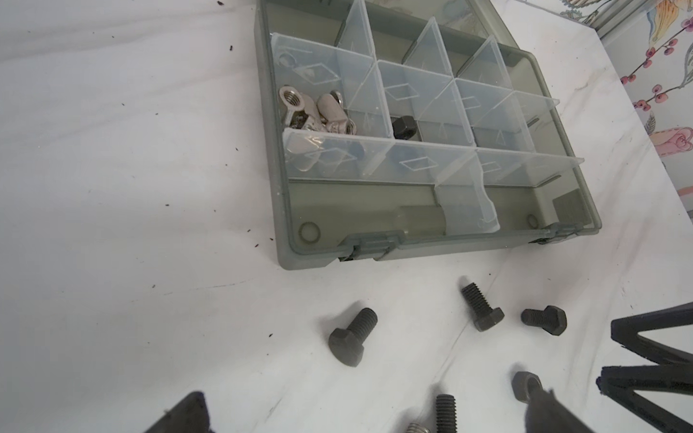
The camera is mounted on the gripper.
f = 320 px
Going by depth from the camera, is the surface at (550, 356) the nearer one relative to the surface at (77, 15)? Write 1 for yes and 0 for no.
Answer:
0
Depth difference? the surface at (53, 105) vs. the surface at (54, 405). I need it in cm. Answer in a sentence.
Answer:
My estimate is 4.6 centimetres.
How far off is the surface at (54, 405) from the surface at (77, 15) in cm? Tell me briefly.
Answer:
Estimated: 22.0 centimetres.
Q: distance between the surface at (376, 401) and the surface at (53, 105) in cm? Tell me briefly.
Answer:
Around 25.8 centimetres, point to point.
Please determine whether the surface at (665, 270) is closer to the camera than the surface at (372, 293). Write 1 for yes and 0 for no.
Answer:
0
